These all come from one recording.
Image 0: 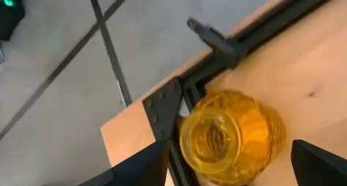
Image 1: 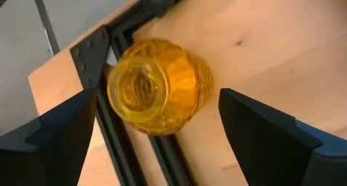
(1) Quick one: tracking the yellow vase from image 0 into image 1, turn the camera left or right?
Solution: left
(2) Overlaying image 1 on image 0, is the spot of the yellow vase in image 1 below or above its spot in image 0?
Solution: above
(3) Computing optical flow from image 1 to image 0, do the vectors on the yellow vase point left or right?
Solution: right
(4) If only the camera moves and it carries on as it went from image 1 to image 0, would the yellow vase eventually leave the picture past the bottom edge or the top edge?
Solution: the bottom edge
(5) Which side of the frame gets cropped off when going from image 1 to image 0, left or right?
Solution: right
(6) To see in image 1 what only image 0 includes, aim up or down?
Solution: up
